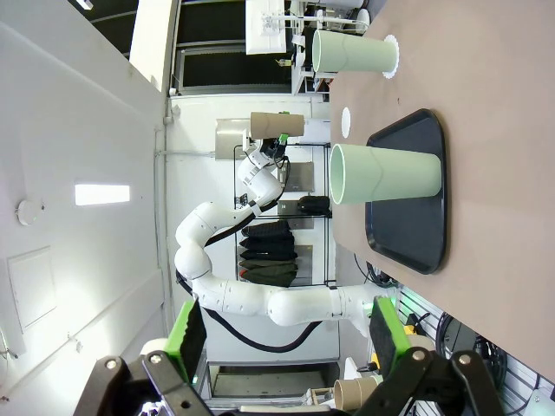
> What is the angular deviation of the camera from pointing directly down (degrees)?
87 degrees
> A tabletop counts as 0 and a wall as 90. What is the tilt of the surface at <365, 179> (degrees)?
85 degrees
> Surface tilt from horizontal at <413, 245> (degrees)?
0 degrees
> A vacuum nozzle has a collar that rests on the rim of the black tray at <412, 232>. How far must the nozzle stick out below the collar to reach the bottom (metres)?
0.011 metres
